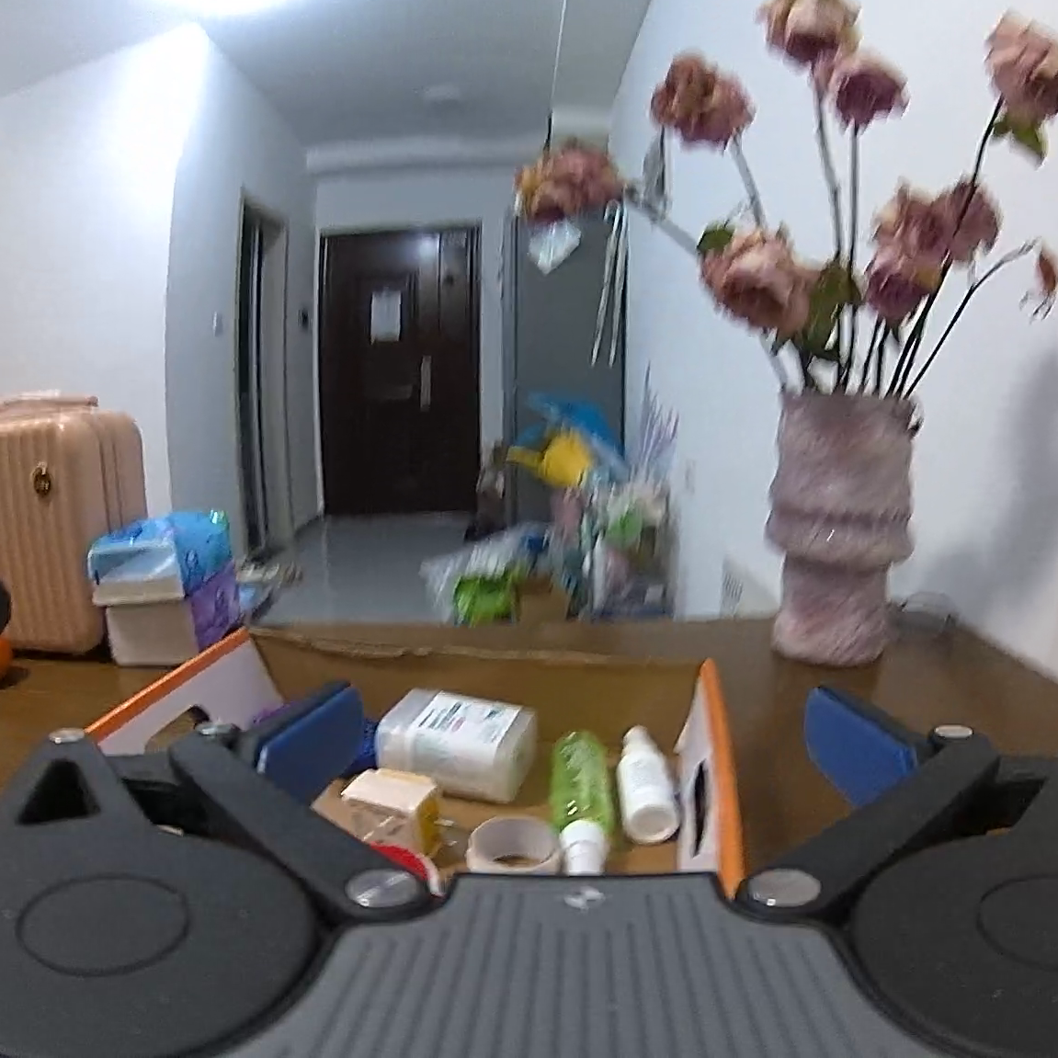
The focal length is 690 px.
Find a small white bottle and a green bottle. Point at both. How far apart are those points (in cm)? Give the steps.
Small white bottle: at (643, 782), depth ≈ 35.1 cm
Green bottle: at (579, 772), depth ≈ 35.9 cm
Offset across the image ≈ 3.5 cm
Depth offset = 35.9 - 35.1 = 0.8 cm
Straight-line distance = √(offset across the image² + depth offset²) = √(3.5² + 0.8²) = 3.6 cm
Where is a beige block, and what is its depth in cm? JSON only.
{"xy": [392, 795], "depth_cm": 31.0}
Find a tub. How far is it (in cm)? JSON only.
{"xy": [455, 740], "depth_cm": 36.7}
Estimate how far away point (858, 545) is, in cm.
53.2
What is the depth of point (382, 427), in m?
4.692
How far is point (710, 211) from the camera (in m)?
1.625
